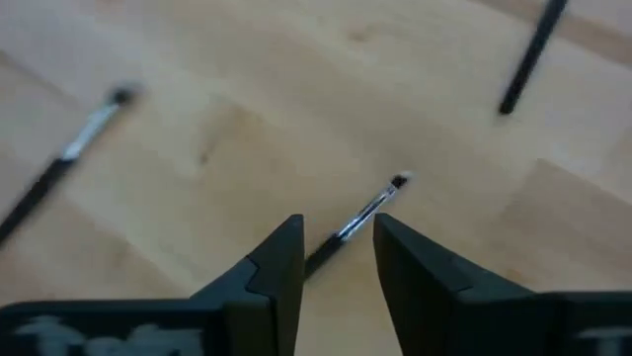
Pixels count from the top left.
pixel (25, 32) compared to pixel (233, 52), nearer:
pixel (233, 52)
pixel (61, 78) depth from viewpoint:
17.3cm
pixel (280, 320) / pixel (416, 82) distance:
11.0cm
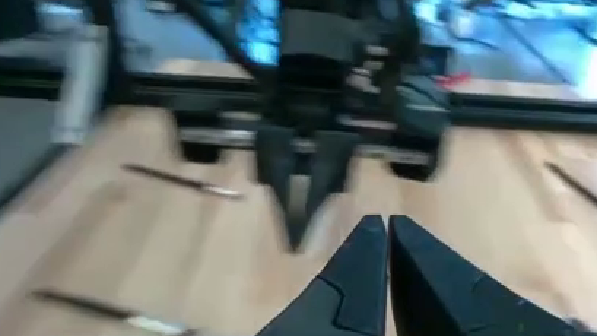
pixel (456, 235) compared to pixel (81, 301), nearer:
pixel (81, 301)
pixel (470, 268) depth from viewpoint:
7.6cm
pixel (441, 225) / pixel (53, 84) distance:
54.5cm
